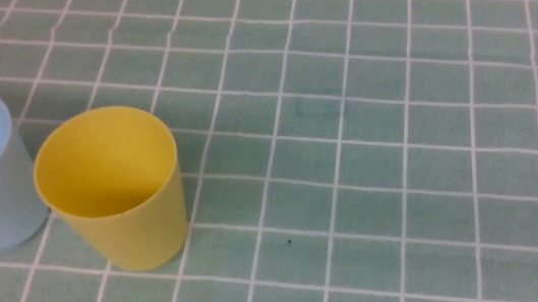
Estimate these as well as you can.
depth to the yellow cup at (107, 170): 0.39 metres
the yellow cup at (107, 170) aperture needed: 0.10 metres
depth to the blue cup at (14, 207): 0.39 metres
